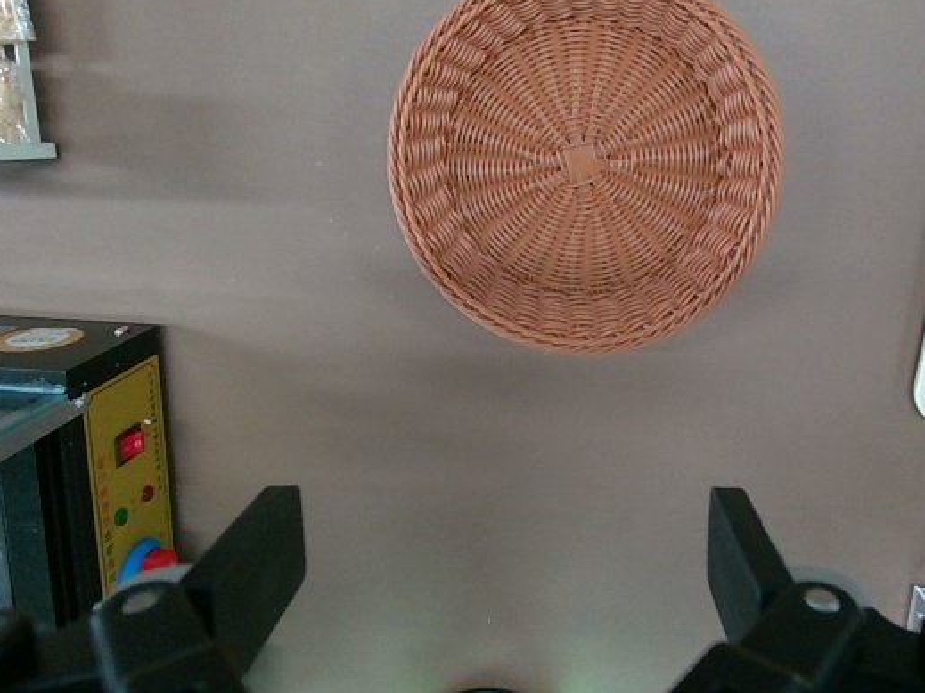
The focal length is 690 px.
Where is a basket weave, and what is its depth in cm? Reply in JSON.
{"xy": [587, 141], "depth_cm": 55.3}
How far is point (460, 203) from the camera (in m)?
0.56
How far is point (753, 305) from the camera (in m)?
0.59
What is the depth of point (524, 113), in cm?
54.9
